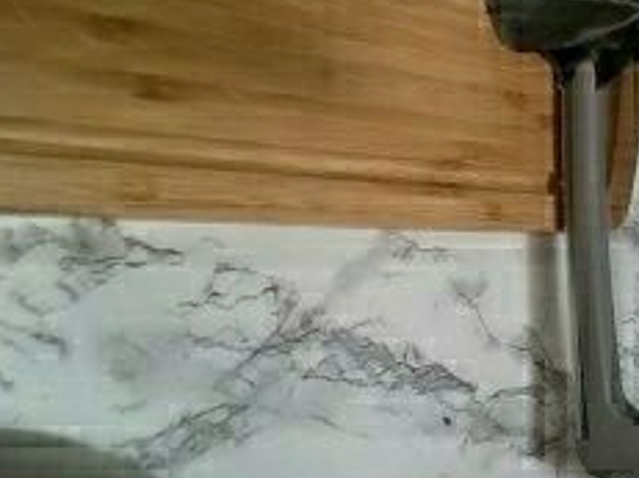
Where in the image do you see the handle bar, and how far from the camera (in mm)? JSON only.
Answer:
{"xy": [587, 283], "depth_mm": 314}

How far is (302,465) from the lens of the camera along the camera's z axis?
29.2 centimetres

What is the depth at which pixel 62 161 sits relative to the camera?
24.3 centimetres

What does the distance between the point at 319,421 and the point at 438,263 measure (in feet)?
0.244

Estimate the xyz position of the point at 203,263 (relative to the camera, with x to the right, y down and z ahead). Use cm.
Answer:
(-3.6, 0.8, 27.7)

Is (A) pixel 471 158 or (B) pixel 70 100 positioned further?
(A) pixel 471 158

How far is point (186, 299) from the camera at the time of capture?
0.899 feet

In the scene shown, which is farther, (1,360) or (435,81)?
(435,81)

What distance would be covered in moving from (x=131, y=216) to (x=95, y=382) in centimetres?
4.9

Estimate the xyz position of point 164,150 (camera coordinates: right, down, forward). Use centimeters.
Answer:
(-4.4, -2.6, 25.6)

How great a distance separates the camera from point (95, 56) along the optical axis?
247mm

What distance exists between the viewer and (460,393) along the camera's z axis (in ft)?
1.071

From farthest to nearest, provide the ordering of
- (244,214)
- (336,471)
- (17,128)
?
(336,471) > (244,214) > (17,128)

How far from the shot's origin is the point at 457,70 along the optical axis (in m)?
0.308

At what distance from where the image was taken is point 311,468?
11.56 inches

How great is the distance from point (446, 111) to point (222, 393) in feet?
0.407

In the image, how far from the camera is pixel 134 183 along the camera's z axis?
0.825 ft

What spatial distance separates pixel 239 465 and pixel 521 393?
0.404 feet
